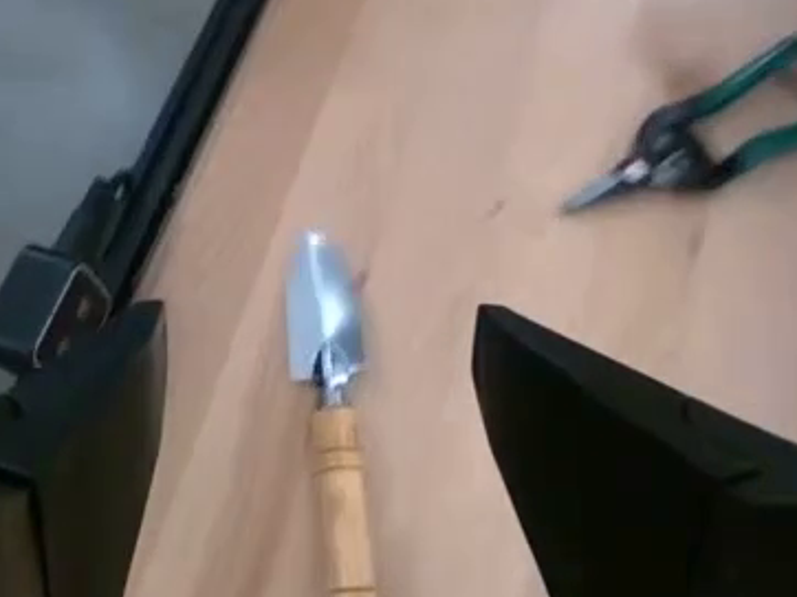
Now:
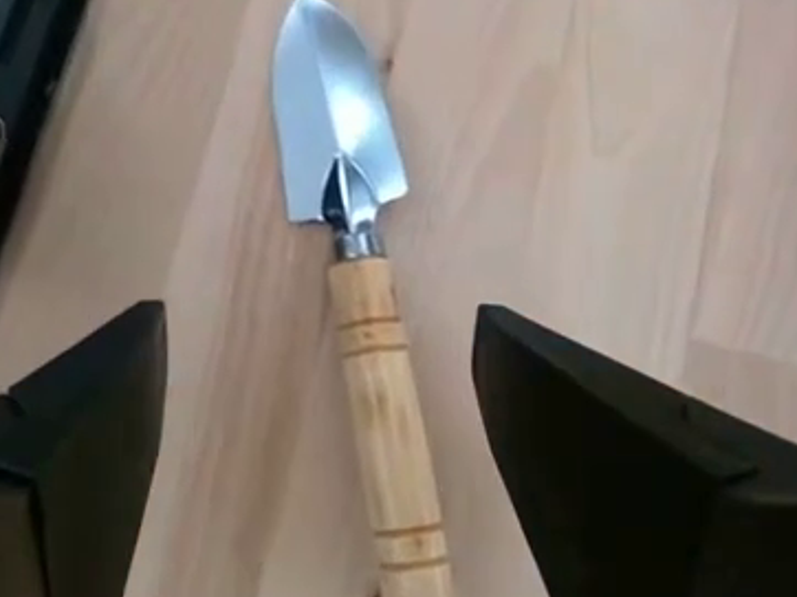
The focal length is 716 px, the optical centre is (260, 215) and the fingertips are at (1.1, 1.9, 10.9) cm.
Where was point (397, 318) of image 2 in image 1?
[357, 448]
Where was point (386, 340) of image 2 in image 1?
[348, 462]
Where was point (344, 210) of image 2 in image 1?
[327, 376]
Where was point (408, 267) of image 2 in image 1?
[367, 418]
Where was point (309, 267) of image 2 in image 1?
[299, 413]
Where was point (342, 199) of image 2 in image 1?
[326, 369]
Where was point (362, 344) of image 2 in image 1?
[331, 464]
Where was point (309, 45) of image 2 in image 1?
[310, 265]
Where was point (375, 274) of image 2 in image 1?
[344, 417]
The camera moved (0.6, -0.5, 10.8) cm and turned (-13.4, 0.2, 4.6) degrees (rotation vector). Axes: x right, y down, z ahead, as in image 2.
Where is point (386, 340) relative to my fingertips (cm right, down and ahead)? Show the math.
Same point in image 1: (348, 462)
Lens distortion: small
With the camera's turn undone = (348, 462) rotated by (13.4, -0.2, -4.6) degrees = (353, 279)
Parallax in y = 279 - 340 = -61 px
Pixels from centre = 279 - 215 = 64 px
Depth = (focal length × move down - pixels from centre × move ahead) / parallax = (716 × (-0.5) - 64 × 10.8) / (-61) = (-358 - 691.2) / (-61) = -1049.2 / (-61) = 17.2 cm
Right of the camera = (x - centre x) × depth / focal length = (386 - 260) × 17.2 / 716 = 3.0 cm
Down from the camera = (y - centre y) × depth / focal length = (340 - 215) × 17.2 / 716 = 3.0 cm
Offset = (right, down, depth) - fingertips = (3.0, 3.0, 17.2) - (1.1, 1.9, 10.9) = (1.9, 1.1, 6.3) cm
Between the fingers? no
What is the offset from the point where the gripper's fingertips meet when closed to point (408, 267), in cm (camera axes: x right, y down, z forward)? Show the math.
Same point in image 1: (367, 418)
Lens distortion: small
With the camera's turn undone = (367, 418) rotated by (13.4, -0.2, -4.6) degrees = (369, 237)
Parallax in x = 369 - 408 = -39 px
Pixels from centre = 369 - 260 = 109 px
Depth = (focal length × move right - pixels from centre × move ahead) / parallax = (716 × 0.6 - 109 × 10.8) / (-39) = (429.6 - 1177.2) / (-39) = -747.6 / (-39) = 19.2 cm
Right of the camera = (x - centre x) × depth / focal length = (408 - 260) × 19.2 / 716 = 4.0 cm
Down from the camera = (y - centre y) × depth / focal length = (267 - 215) × 19.2 / 716 = 1.4 cm
Offset = (right, down, depth) - fingertips = (4.0, 1.4, 19.2) - (1.1, 1.9, 10.9) = (2.9, -0.5, 8.3) cm
Between the fingers? no
